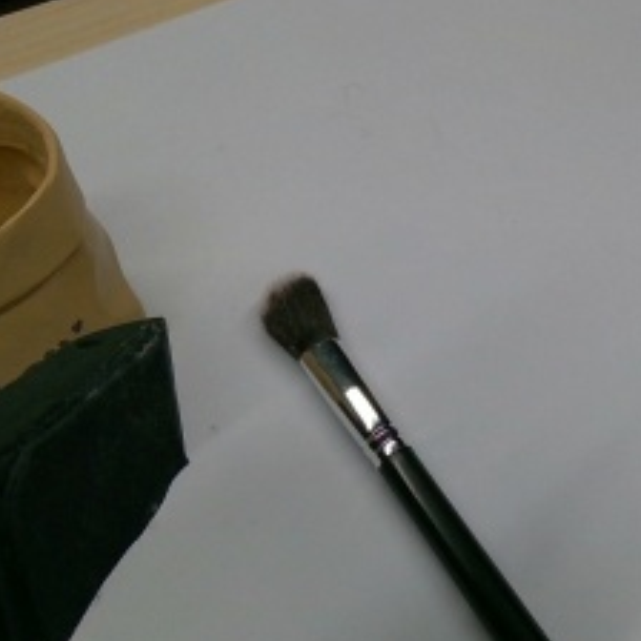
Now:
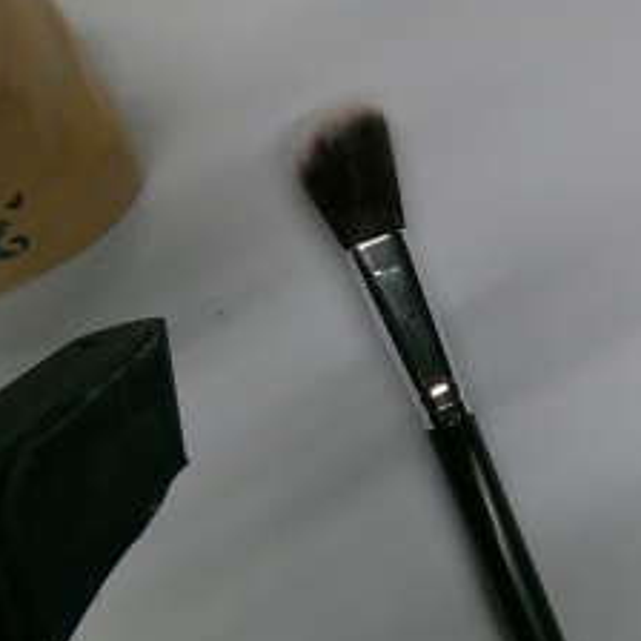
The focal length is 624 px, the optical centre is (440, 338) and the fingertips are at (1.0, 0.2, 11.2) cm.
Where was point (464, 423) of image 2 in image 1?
[404, 453]
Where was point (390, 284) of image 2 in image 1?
[329, 368]
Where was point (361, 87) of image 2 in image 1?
[300, 267]
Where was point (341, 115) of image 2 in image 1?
[285, 277]
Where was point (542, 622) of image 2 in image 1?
[508, 605]
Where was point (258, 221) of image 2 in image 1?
[236, 360]
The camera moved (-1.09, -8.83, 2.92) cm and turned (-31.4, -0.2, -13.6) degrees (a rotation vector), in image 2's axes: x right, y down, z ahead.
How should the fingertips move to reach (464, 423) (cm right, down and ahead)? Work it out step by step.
Match in image 1: (404, 453)
Lens distortion: small
Corrected for the turn = (404, 453) rotated by (31.4, 0.2, 13.6) degrees = (420, 90)
Parallax in y = 90 − 423 = -333 px
Pixels from centre = 90 − 338 = -248 px
Depth = (focal length × move down − pixels from centre × move ahead) ÷ parallax = (624 × (-8.83) − (-248) × 2.92) ÷ (-333) = (-5509.92 − (-724.16)) ÷ (-333) = -4785.76 ÷ (-333) = 14.4 cm
Right of the camera = (x − centre x) × depth ÷ focal length = (464 − 440) × 14.4 ÷ 624 = 0.6 cm
Down from the camera = (y − centre y) × depth ÷ focal length = (423 − 338) × 14.4 ÷ 624 = 2.0 cm
Offset = (right, down, depth) − fingertips = (0.6, 2.0, 14.4) − (1.0, 0.2, 11.2) = (-0.4, 1.8, 3.2) cm
Between the fingers? no
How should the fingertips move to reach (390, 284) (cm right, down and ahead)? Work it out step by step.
Match in image 1: (329, 368)
Lens distortion: small
Corrected for the turn = (329, 368) rotated by (31.4, 0.2, 13.6) degrees = (356, -33)
Parallax in y = -33 − 284 = -317 px
Pixels from centre = -33 − 338 = -371 px
Depth = (focal length × move down − pixels from centre × move ahead) ÷ parallax = (624 × (-8.83) − (-371) × 2.92) ÷ (-317) = (-5509.92 − (-1083.32)) ÷ (-317) = -4426.6 ÷ (-317) = 14.0 cm
Right of the camera = (x − centre x) × depth ÷ focal length = (390 − 440) × 14.0 ÷ 624 = -1.1 cm
Down from the camera = (y − centre y) × depth ÷ focal length = (284 − 338) × 14.0 ÷ 624 = -1.2 cm
Offset = (right, down, depth) − fingertips = (-1.1, -1.2, 14.0) − (1.0, 0.2, 11.2) = (-2.1, -1.4, 2.8) cm
Between the fingers? no
